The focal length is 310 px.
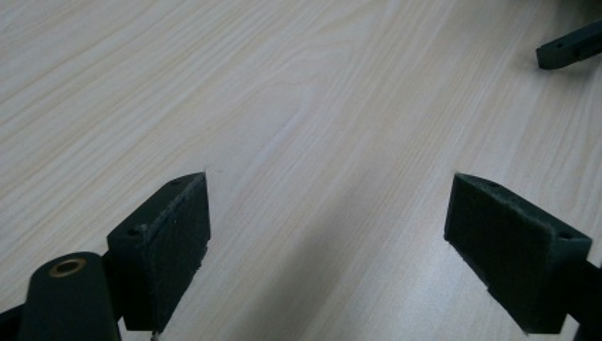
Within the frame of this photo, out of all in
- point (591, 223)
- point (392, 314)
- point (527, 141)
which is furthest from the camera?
point (527, 141)

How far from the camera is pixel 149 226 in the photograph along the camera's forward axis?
64mm

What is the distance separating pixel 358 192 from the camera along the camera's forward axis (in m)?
0.168

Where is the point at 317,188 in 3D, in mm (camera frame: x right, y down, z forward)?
(10, 10, 168)

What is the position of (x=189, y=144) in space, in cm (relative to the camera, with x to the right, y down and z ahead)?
(-6.2, -1.5, 17.4)

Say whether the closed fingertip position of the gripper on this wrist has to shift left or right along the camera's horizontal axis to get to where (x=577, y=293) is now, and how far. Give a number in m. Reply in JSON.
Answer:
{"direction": "right", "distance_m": 0.047}

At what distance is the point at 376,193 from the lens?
0.168 metres

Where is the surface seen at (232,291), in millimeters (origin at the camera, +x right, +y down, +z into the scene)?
(-31, 57, 143)

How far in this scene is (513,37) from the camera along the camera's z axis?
23.0 centimetres

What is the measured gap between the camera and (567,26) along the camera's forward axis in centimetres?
23.9

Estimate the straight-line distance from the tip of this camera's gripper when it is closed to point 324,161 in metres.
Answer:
0.063

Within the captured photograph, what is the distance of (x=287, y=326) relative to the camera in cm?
13.8

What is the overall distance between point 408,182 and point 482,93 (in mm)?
90

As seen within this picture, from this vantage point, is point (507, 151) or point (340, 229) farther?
point (507, 151)

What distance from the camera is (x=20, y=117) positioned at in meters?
0.174

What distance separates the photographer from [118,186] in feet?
0.528

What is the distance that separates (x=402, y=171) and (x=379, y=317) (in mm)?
78

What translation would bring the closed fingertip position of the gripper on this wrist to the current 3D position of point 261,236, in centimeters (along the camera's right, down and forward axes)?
(-3.0, 2.7, 4.2)

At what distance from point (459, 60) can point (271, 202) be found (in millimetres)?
168

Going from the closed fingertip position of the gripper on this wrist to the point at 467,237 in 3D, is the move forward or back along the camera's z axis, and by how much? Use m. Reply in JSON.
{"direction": "back", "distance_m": 0.027}

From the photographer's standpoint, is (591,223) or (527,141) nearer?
(591,223)

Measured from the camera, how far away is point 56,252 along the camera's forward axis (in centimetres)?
14.5

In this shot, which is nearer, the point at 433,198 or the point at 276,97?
the point at 433,198

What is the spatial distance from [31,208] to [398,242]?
0.611 ft

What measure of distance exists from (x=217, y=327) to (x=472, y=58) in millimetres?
233

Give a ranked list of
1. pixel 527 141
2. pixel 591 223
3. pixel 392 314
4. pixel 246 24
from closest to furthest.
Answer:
pixel 392 314 < pixel 591 223 < pixel 527 141 < pixel 246 24

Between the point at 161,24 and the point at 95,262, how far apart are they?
20.0 cm
